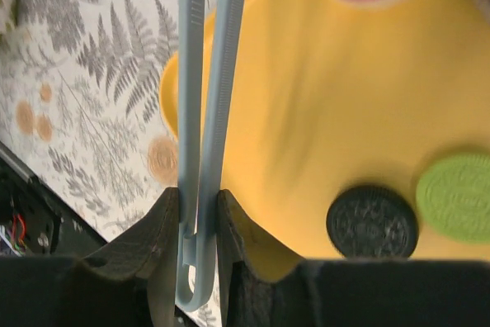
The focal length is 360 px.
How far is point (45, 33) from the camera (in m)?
0.359
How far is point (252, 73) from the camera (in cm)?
22.9
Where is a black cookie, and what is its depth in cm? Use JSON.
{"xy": [373, 222], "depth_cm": 18.9}
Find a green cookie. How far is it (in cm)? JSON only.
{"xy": [474, 196], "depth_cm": 16.5}
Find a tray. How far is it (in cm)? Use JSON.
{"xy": [343, 116], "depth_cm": 20.0}
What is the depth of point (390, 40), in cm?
18.1
